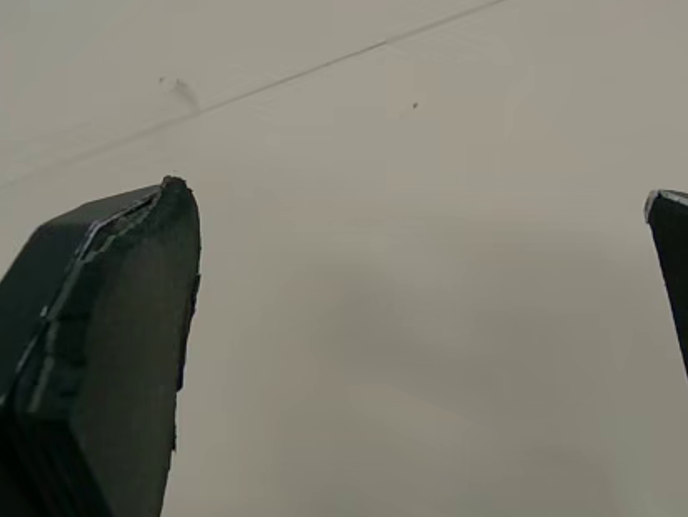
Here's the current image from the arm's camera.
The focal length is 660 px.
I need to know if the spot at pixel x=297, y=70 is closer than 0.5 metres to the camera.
Yes
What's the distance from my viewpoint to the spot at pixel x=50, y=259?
6.8 centimetres
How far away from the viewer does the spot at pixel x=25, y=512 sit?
6.2 centimetres
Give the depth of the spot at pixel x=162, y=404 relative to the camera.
7.9 centimetres
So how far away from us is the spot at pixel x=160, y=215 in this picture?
8.3 centimetres
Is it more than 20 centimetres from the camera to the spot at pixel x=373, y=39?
Yes
